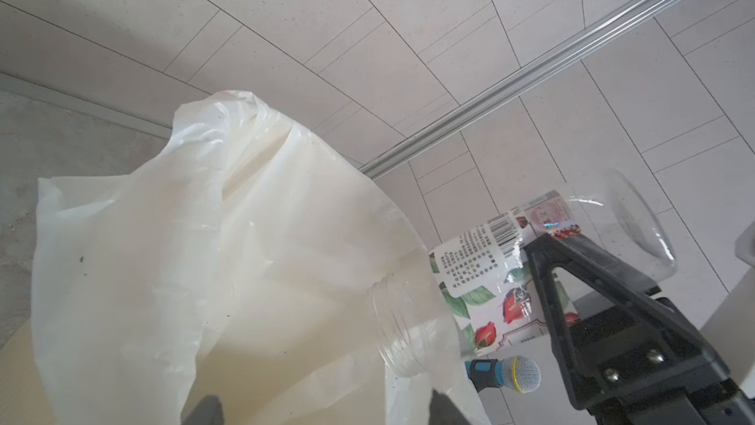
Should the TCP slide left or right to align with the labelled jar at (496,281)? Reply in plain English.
For the labelled jar at (496,281), it's right.
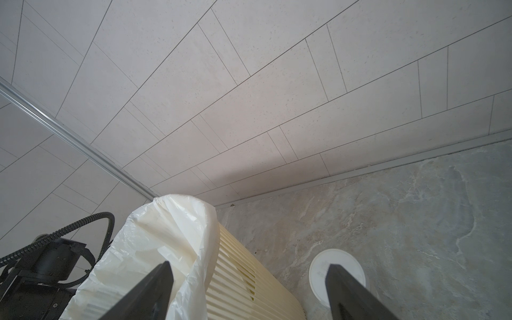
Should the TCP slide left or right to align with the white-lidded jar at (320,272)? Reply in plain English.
For the white-lidded jar at (320,272), it's right.
